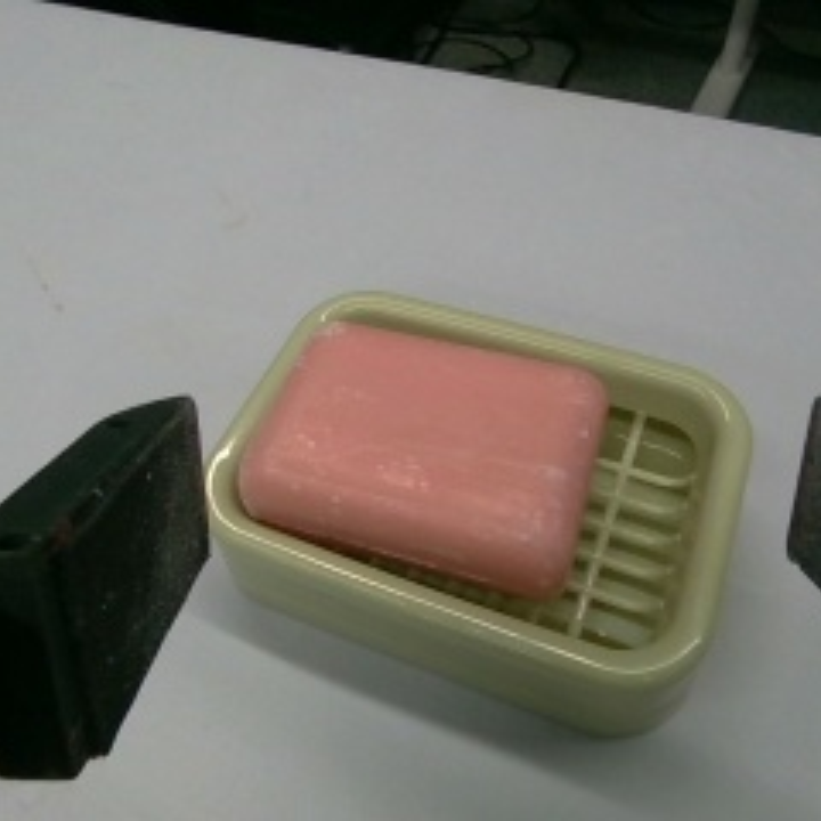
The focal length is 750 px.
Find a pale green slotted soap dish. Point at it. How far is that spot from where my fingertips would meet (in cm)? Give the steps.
Where the fingertips would meet: at (494, 467), depth ~ 11.2 cm
Pale green slotted soap dish: at (586, 658), depth ~ 14.8 cm
Ahead = object depth - fingertip depth = 14.8 - 11.2 = 3.6 cm
Right of the fingertips ~ 2.1 cm
Down from the fingertips ~ 4.1 cm
Straight-line distance = sqrt(ahead**2 + right**2 + down**2) = sqrt(3.6**2 + 2.1**2 + 4.1**2) = 5.8 cm
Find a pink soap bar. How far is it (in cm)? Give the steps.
Position in the image: (419, 456)
Edges: (272, 410), (587, 491)
Size in pixels = sqrt((587 - 272)**2 + (491 - 410)**2) = 325 px
Actual size ~ 7.4 cm
Depth = focal length * actual size / size in pixels = 750 * 7.4 / 325 = 17.1 cm
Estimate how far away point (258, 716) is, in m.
0.177
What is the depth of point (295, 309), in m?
0.256
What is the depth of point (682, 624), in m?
0.151
